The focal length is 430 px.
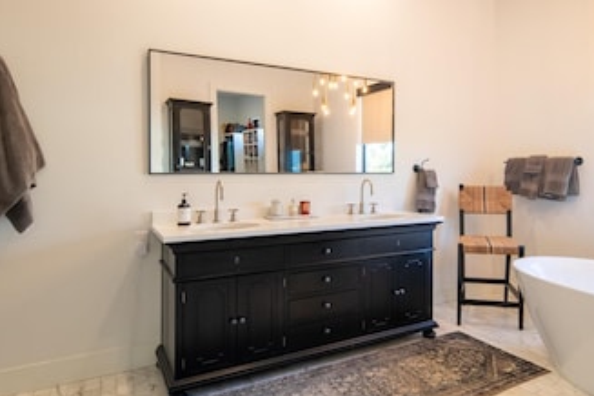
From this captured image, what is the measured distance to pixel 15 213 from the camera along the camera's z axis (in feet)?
7.90

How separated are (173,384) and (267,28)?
230 centimetres

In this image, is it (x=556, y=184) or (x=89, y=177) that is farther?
(x=556, y=184)

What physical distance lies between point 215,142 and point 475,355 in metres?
2.20

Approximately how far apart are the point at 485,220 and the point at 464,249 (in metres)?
0.78

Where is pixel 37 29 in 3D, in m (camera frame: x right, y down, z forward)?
(-1.36, -0.89, 2.51)

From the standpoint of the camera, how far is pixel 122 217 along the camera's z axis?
270 centimetres

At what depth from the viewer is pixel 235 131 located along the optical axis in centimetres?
294

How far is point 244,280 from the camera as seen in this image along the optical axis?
2.45 metres

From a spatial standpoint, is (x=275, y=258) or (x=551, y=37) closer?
(x=275, y=258)

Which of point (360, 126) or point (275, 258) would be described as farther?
point (360, 126)

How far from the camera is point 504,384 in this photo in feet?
7.64

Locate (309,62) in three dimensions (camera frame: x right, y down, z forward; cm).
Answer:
(12, -98, 319)

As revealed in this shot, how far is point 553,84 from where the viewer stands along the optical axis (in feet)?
11.3

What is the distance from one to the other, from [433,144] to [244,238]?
2122mm

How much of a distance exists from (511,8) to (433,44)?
87cm

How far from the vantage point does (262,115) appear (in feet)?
9.92

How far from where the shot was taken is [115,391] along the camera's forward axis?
2.49 metres

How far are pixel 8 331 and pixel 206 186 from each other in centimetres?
131

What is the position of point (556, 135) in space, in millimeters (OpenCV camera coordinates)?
(2185, -516, 3396)

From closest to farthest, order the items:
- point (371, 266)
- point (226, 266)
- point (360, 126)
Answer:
point (226, 266)
point (371, 266)
point (360, 126)

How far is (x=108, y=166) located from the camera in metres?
2.66

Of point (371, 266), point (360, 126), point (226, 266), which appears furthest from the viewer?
point (360, 126)
